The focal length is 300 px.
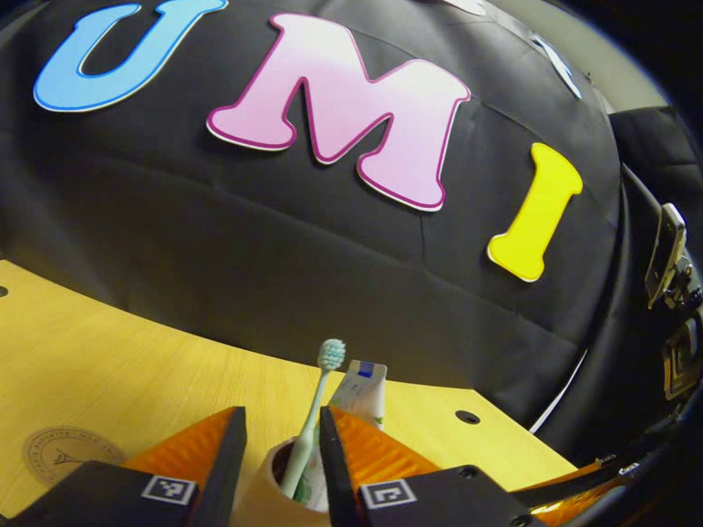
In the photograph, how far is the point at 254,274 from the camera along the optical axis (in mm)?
402

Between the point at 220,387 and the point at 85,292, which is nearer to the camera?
the point at 220,387

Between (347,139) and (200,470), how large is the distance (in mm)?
416

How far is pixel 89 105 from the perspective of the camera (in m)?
0.24

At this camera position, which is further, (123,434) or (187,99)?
(187,99)

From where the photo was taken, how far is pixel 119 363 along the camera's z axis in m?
0.25

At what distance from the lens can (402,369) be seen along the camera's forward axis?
514 mm

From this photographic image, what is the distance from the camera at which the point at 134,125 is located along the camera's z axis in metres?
0.28

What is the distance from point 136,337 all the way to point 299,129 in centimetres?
41.3

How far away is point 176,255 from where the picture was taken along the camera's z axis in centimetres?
36.7

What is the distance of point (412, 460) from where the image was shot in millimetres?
87

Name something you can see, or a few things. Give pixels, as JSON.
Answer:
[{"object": "nearby coaster", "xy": [64, 453]}, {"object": "cup", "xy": [279, 513]}]

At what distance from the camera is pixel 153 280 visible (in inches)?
14.62

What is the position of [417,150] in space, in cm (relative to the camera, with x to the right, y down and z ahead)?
(10.6, -19.0, 40.4)

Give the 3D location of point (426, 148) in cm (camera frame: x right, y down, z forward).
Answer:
(12.2, -19.8, 40.8)

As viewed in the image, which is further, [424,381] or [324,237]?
[424,381]

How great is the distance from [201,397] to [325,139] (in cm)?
40.4

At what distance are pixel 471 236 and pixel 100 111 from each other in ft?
2.07
